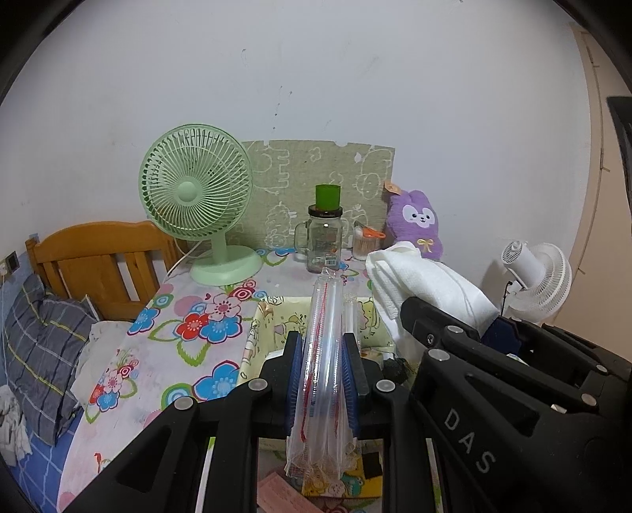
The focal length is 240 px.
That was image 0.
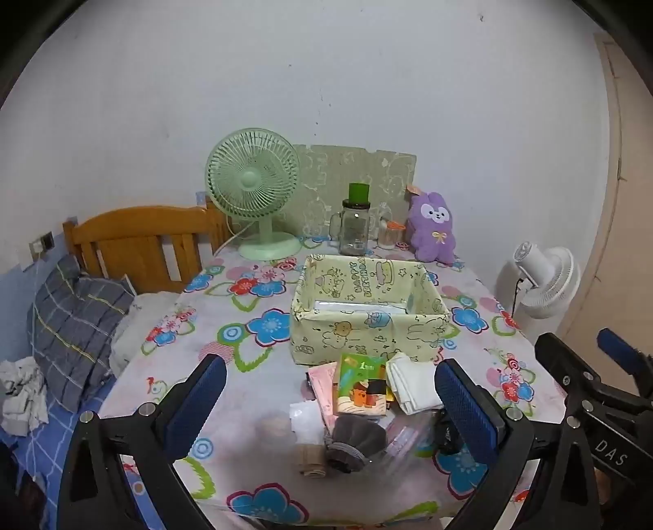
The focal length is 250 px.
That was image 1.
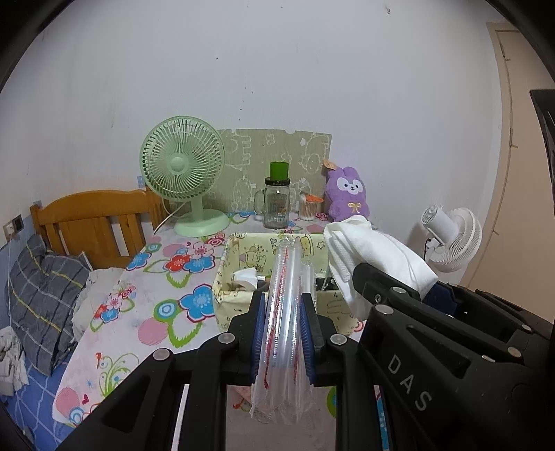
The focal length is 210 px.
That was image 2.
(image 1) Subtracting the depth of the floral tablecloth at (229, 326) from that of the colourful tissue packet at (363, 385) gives -0.14 metres.
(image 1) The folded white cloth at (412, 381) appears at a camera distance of 0.24 metres.
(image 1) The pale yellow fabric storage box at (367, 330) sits 0.27 metres from the camera.
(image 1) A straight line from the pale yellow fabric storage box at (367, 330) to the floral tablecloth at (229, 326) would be 0.23 metres long.
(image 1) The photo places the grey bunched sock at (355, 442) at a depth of 0.19 metres.
